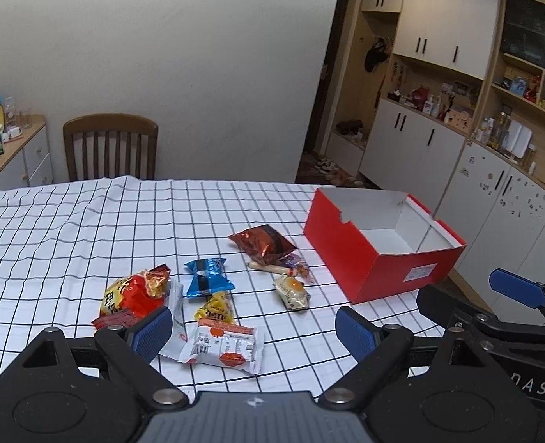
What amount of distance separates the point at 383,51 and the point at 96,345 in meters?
3.430

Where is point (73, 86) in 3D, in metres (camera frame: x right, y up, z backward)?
(-0.818, 0.587, -0.915)

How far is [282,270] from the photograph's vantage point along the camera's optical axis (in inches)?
19.04

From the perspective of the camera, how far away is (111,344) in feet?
0.246

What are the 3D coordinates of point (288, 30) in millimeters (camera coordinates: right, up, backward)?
(88, 890, -1148)

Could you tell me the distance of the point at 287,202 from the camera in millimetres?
709

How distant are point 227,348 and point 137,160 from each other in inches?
41.95

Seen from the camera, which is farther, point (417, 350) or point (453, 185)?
point (453, 185)

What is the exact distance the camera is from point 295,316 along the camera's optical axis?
416 millimetres

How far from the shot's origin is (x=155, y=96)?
1106 millimetres

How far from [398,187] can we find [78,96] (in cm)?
238.1

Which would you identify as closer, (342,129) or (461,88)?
(461,88)

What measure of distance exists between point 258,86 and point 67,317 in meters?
1.239

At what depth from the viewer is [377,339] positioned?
3.85 inches

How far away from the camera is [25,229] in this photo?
1.377 feet

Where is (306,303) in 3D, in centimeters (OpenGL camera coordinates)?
(5.0, -11.9, -41.6)

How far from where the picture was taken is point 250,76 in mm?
1221

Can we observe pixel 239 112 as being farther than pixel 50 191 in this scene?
Yes

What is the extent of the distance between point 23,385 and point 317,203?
0.535m

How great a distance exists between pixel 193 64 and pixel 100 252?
38.75 inches

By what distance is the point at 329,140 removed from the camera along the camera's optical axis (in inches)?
127.49

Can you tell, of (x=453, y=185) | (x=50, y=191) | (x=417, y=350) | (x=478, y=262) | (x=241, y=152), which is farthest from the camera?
(x=453, y=185)

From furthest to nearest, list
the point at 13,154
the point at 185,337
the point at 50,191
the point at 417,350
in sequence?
the point at 13,154, the point at 50,191, the point at 185,337, the point at 417,350
